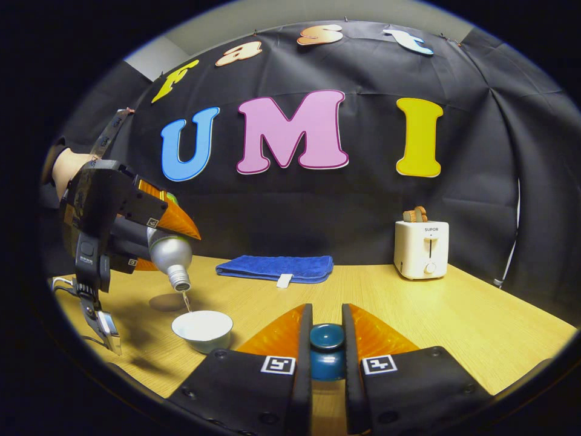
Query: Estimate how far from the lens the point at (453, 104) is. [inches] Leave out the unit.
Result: 14.8
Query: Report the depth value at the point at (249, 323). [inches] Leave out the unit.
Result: 11.2
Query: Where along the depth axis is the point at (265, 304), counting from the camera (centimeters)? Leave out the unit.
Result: 37.0
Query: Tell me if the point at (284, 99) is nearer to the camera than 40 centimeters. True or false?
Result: false
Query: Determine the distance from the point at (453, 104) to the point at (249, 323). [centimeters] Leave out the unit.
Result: 91.2
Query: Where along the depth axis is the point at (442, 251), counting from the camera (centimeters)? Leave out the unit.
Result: 36.0
